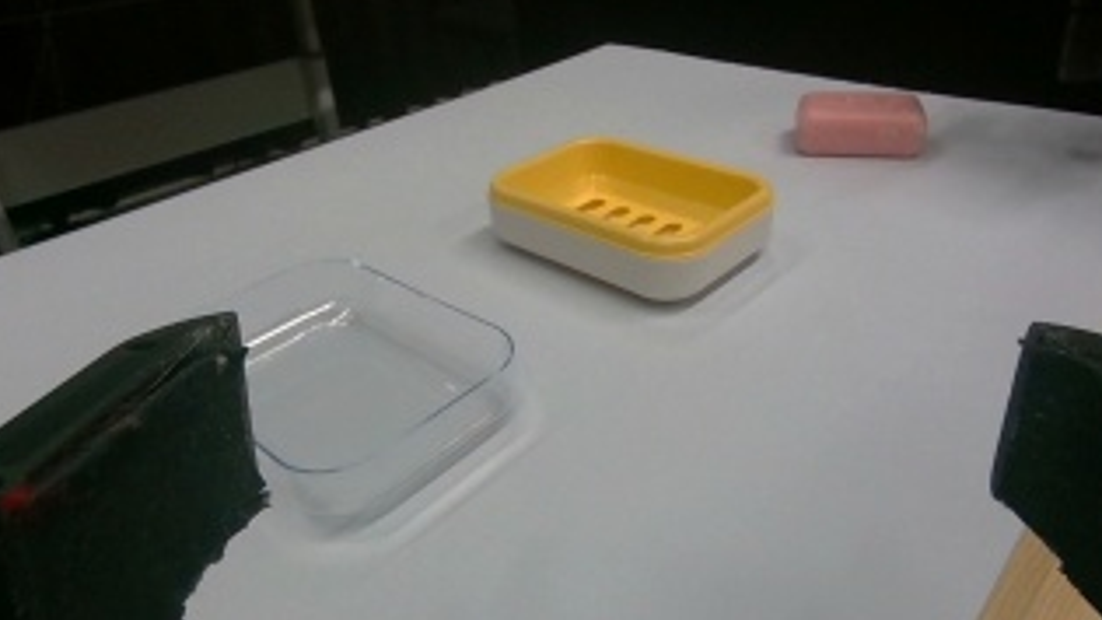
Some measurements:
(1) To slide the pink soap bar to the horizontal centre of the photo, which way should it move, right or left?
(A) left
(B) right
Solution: (A) left
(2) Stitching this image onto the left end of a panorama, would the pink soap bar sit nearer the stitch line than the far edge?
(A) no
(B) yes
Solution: (B) yes
